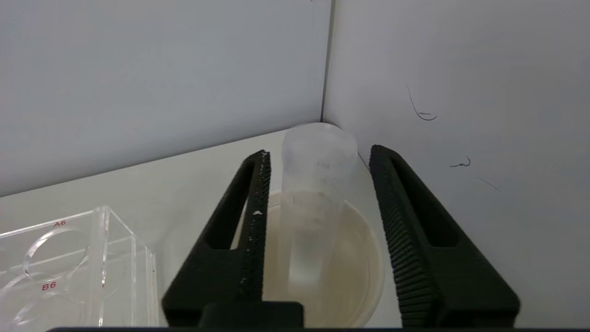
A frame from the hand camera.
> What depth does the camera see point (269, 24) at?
9.6 in
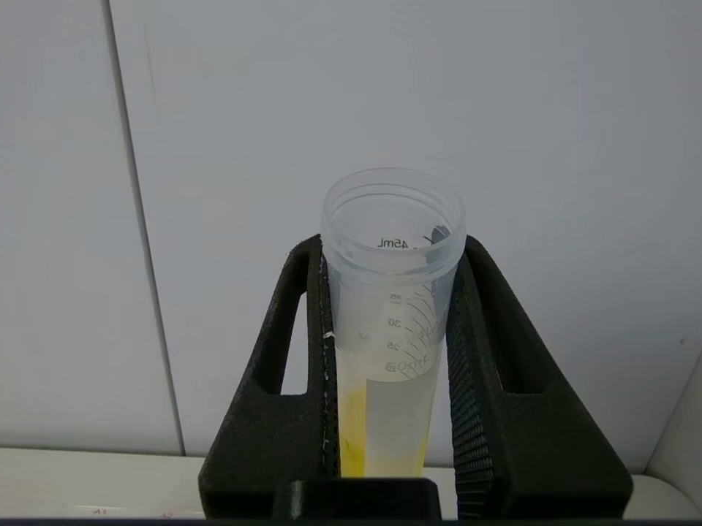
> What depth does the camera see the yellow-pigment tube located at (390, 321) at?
4.4 in
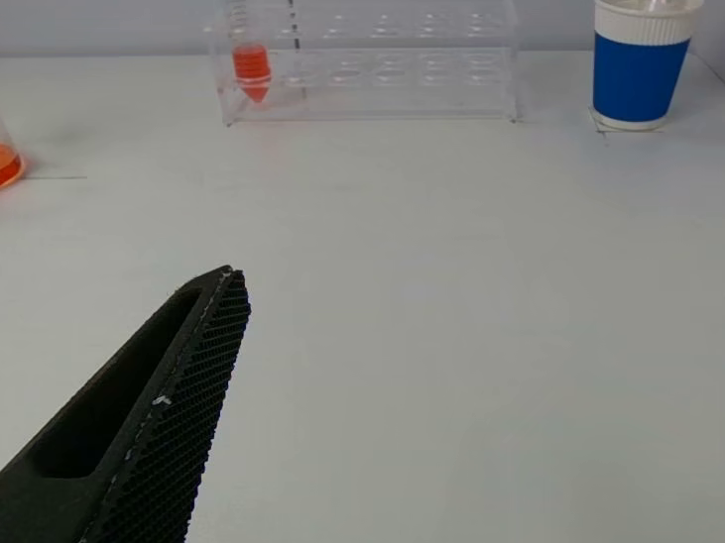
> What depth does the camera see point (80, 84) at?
25.3 in
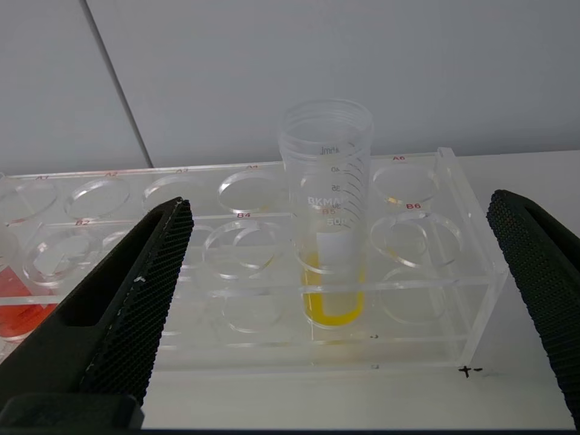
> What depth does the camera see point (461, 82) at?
11.2 in
